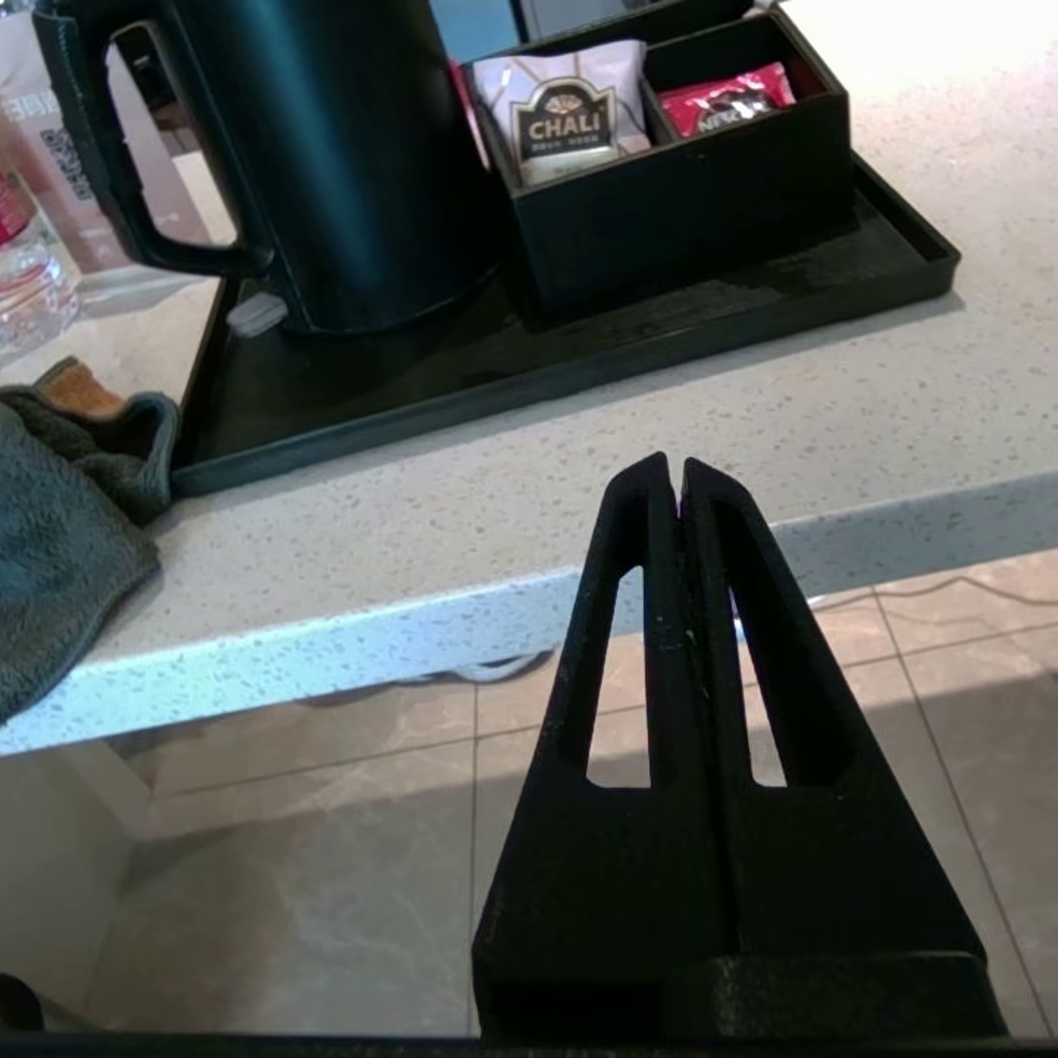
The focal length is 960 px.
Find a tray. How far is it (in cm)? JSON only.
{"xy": [301, 398], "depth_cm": 48.0}
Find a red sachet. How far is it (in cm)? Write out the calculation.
Position in the image: (745, 105)
Endpoints: (669, 116), (788, 82)
Size in pixels = √((788 − 669)² + (116 − 82)²) = 124 px
Real size ≈ 6.4 cm
Depth = focal length × real size ÷ size in pixels = 960 × 6.4 ÷ 124 = 49.5 cm
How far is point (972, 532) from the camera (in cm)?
35.7
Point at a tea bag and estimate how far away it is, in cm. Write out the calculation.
Position in the image: (563, 97)
Endpoints: (497, 122), (640, 104)
Size in pixels = √((640 − 497)² + (122 − 104)²) = 144 px
Real size ≈ 7.4 cm
Depth = focal length × real size ÷ size in pixels = 960 × 7.4 ÷ 144 = 49.3 cm
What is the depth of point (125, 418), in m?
0.450
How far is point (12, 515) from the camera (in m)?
0.401
